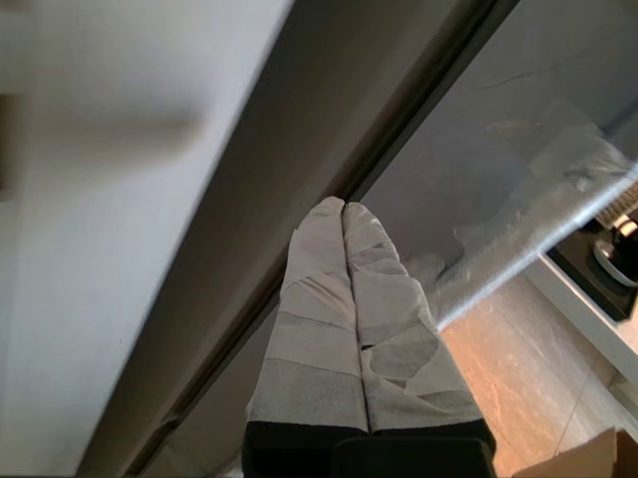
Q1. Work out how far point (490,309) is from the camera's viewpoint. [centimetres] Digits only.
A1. 202

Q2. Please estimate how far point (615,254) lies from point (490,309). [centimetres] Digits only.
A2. 125

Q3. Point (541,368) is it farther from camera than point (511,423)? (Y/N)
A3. Y

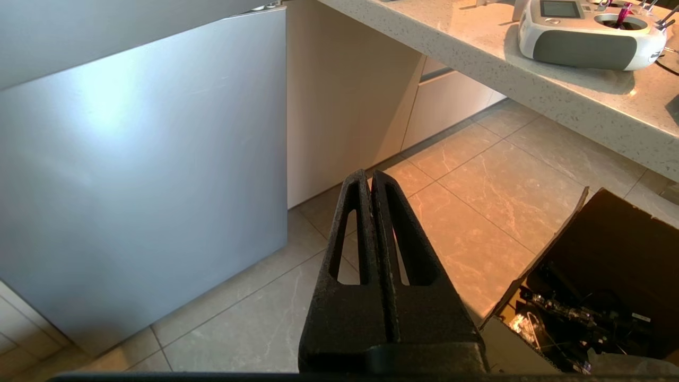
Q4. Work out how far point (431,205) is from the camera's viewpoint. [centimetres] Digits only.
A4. 135

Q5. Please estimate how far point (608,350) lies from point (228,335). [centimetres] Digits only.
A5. 103

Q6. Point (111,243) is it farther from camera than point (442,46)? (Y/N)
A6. Y

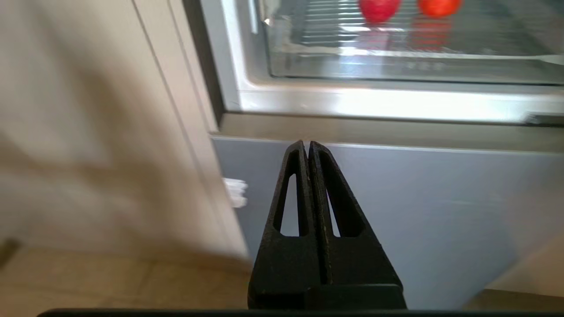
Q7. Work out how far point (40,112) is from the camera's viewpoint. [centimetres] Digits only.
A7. 56

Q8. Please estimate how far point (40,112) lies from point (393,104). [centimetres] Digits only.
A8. 66

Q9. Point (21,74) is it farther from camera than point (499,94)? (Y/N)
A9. Y

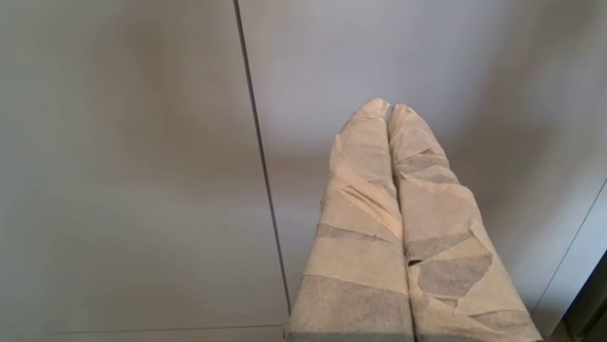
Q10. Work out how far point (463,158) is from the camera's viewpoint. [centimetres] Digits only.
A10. 61

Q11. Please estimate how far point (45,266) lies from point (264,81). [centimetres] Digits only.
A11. 49

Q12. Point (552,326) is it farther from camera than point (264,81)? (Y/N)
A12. Y

